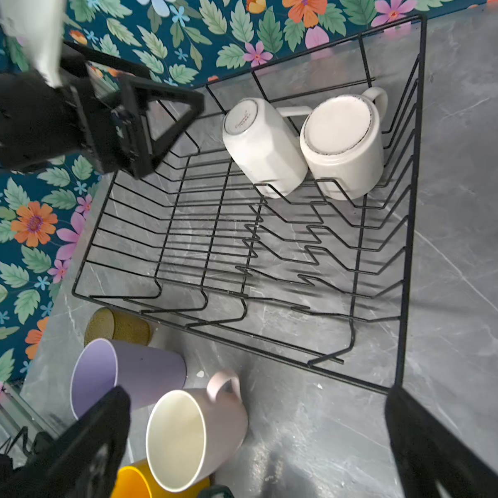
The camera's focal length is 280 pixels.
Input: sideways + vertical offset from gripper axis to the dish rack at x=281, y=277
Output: 44 mm to the right; 126 mm down.
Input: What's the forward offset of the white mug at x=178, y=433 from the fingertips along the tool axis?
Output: Approximately 136 mm.
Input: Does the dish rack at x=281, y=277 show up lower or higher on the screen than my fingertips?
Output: Higher.
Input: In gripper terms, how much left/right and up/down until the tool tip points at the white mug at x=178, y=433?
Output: 83 mm to the left; 245 mm down.
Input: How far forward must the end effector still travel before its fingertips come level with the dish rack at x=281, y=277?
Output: Approximately 266 mm.
